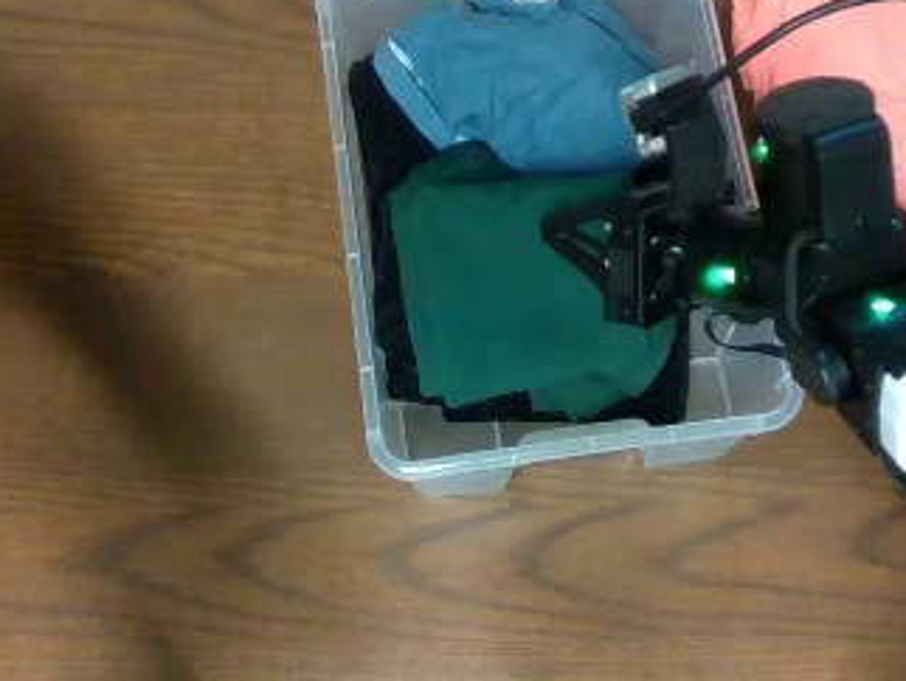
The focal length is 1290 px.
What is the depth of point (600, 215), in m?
0.734
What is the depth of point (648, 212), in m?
0.681
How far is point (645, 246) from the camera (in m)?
0.686
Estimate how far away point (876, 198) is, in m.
0.603
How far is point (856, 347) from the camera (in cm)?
57.5
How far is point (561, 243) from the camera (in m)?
0.772
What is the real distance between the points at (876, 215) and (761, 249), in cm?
7.6
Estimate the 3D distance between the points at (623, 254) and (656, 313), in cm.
4.0
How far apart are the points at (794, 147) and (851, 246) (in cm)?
5.5
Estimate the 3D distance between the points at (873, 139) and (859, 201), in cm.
3.0
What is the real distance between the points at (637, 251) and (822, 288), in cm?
10.5
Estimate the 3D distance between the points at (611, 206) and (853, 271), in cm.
15.2
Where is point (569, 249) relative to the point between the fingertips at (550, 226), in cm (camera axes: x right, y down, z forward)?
1.1, 1.5, -1.6
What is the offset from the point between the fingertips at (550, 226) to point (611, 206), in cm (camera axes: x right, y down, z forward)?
3.1, -0.5, -6.1
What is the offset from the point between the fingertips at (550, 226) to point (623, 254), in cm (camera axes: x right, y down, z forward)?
3.7, 2.2, -6.1
